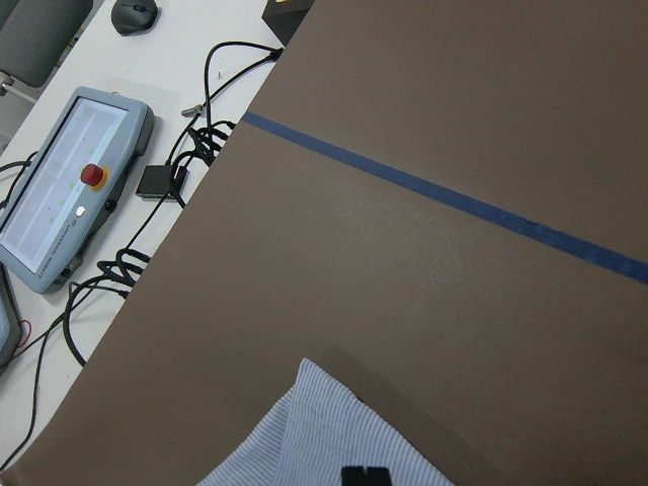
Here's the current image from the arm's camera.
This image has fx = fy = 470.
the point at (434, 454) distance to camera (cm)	24.8
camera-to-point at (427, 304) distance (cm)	28.1
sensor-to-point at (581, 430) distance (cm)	22.2
